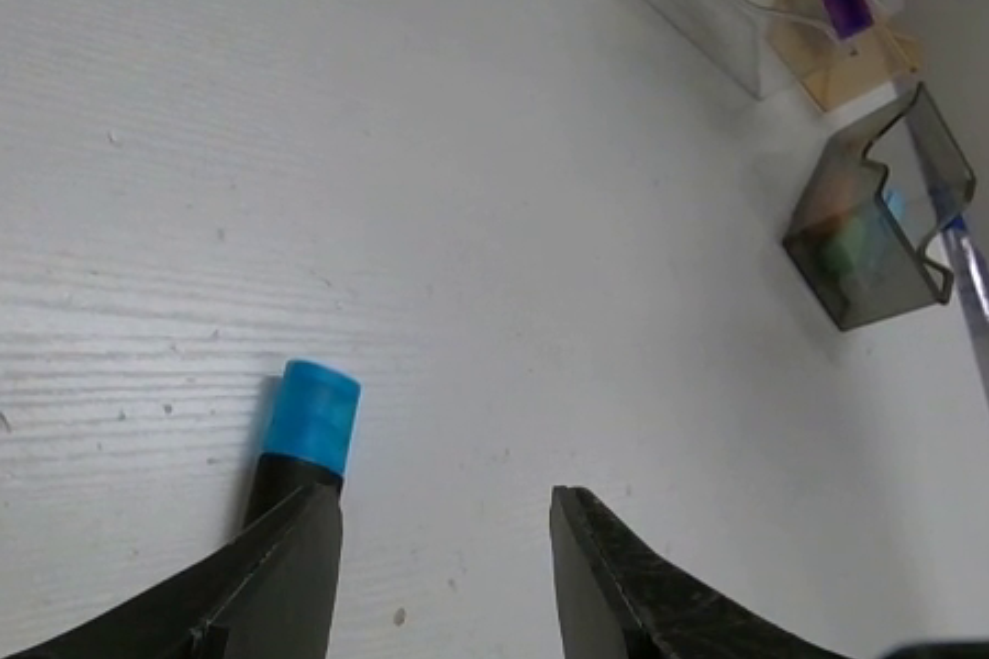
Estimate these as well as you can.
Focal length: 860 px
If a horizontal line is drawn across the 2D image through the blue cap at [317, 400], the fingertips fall below it.
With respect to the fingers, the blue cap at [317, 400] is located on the left.
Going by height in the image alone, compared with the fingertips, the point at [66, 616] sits lower.
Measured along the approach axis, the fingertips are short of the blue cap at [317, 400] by 86 mm.
